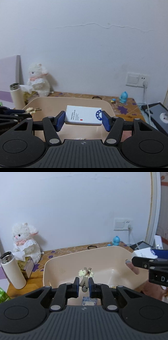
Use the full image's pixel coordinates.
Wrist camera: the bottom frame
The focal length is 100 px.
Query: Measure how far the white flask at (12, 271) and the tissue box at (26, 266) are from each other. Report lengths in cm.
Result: 10 cm
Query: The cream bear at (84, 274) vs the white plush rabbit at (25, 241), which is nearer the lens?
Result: the cream bear
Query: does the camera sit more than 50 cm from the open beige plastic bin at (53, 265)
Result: no
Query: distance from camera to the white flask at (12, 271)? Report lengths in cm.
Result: 28 cm
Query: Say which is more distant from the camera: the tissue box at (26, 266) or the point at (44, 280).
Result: the tissue box at (26, 266)
